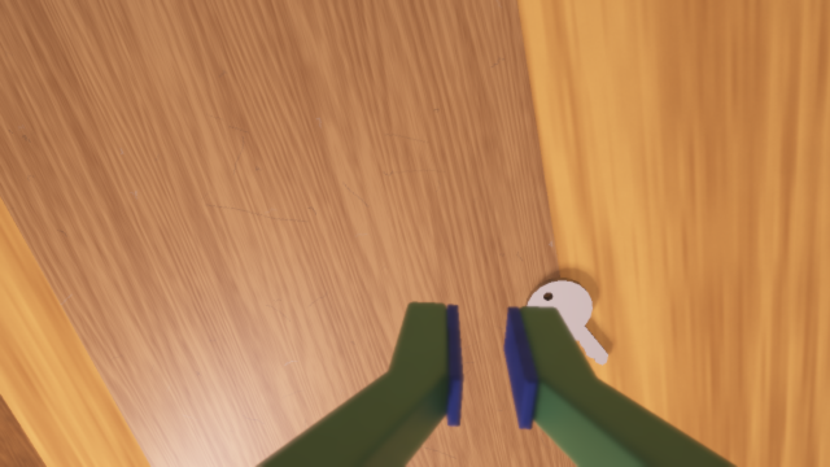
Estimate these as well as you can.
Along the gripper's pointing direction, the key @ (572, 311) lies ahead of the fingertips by 4.6 inches.
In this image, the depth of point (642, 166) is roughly 8.2 inches.
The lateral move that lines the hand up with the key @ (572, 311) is 2.0 inches right.
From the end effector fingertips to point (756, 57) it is 6.5 inches.
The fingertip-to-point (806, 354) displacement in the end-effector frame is 6.1 inches right, 3.5 inches down and 4.8 inches forward.
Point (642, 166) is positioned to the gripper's right.
